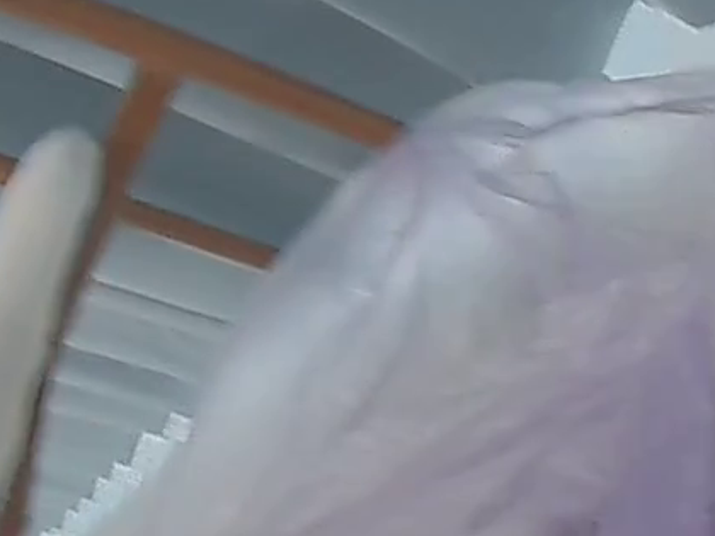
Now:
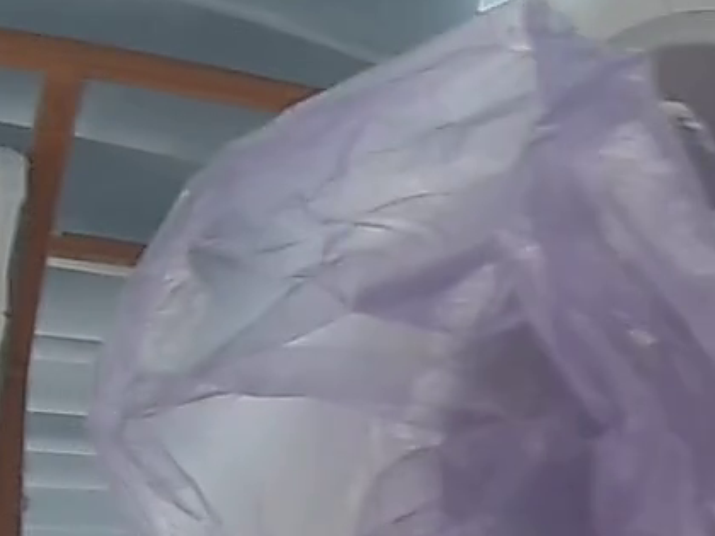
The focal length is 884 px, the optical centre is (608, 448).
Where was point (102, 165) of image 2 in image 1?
[189, 141]
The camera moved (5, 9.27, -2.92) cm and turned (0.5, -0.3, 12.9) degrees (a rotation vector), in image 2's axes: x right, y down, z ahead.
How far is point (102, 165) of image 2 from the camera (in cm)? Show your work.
Same point in image 1: (189, 141)
Lens distortion: too large to triangulate
Estimated depth: about 82.8 cm
